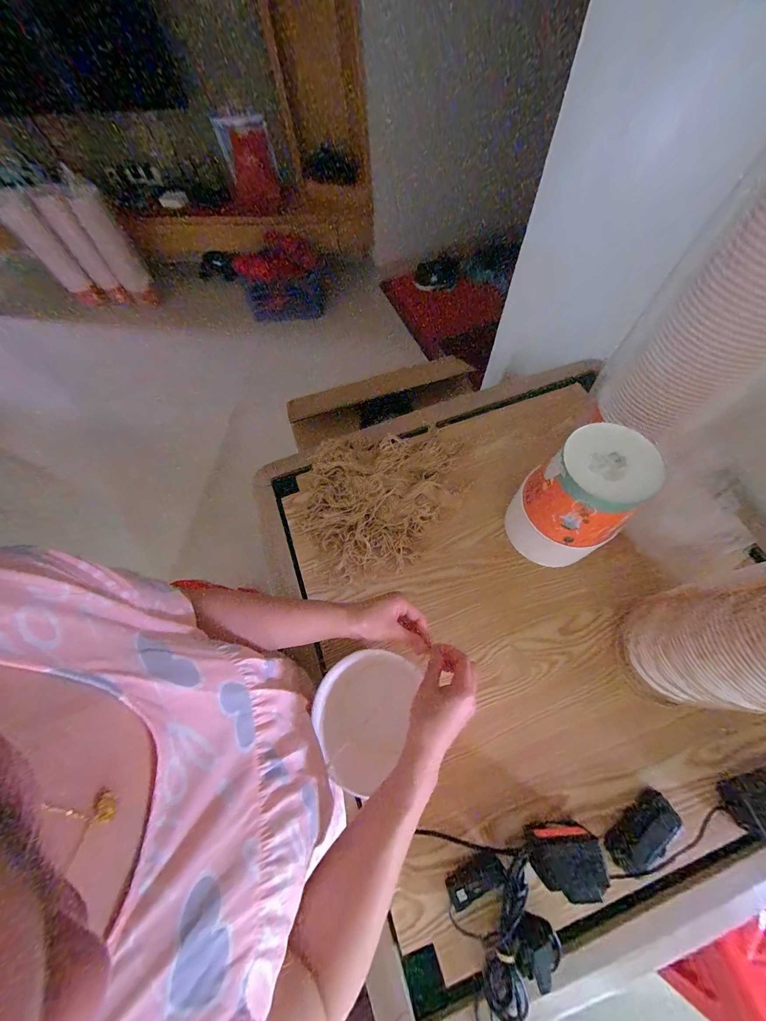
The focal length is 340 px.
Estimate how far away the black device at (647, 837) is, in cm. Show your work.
Edges: (671, 805), (614, 865)
Physical size ≈ 11.7 cm
Apparent size = √((671 − 614)² + (865 − 805)²) = 83 px
Distance = focal length × physical size ÷ apparent size = 340 × 11.7 ÷ 83 = 47.9 cm
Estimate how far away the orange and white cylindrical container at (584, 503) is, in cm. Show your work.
Edges: (642, 435), (521, 556)
Physical size ≈ 28.6 cm
Apparent size = √((642 − 521)² + (556 − 435)²) = 171 px
Distance = focal length × physical size ÷ apparent size = 340 × 28.6 ÷ 171 = 56.9 cm
